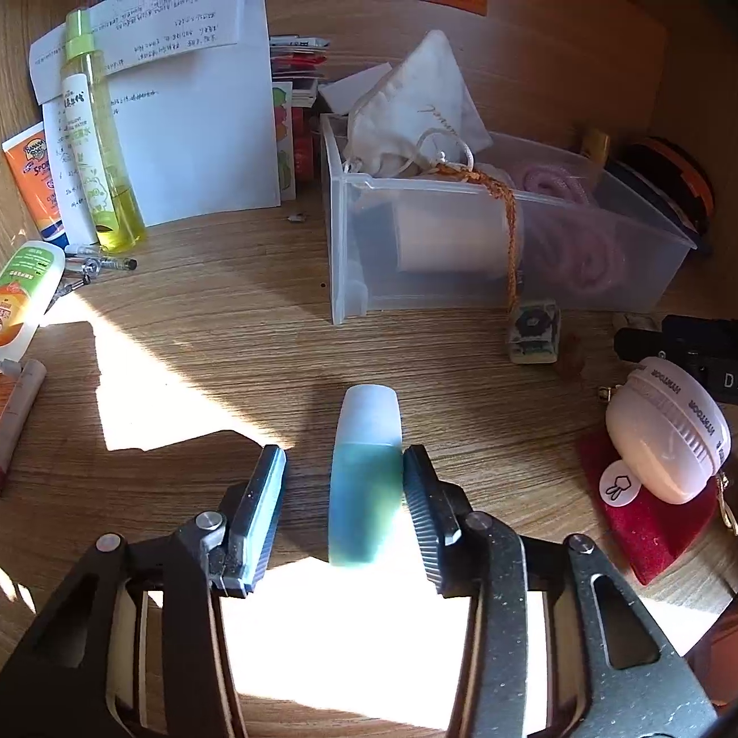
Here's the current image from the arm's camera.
Suppose someone at the camera is told the white cap at (369, 417) is leftward of the yellow spray bottle at (101, 147). Were they told the truth?
Answer: No.
If the white cap at (369, 417) stays put and the yellow spray bottle at (101, 147) is nudged so they separate, which way is the yellow spray bottle at (101, 147) nudged, left or right, as the camera sees it?
Answer: Left.
Assuming identical actual sizes, which would cover more pixels: the yellow spray bottle at (101, 147) or the white cap at (369, 417)?
Answer: The white cap.
For a loop over y counting up from 0 in top-left-origin pixel coordinates, which is reached first, the yellow spray bottle at (101, 147) or the white cap at (369, 417)?
Answer: The yellow spray bottle.
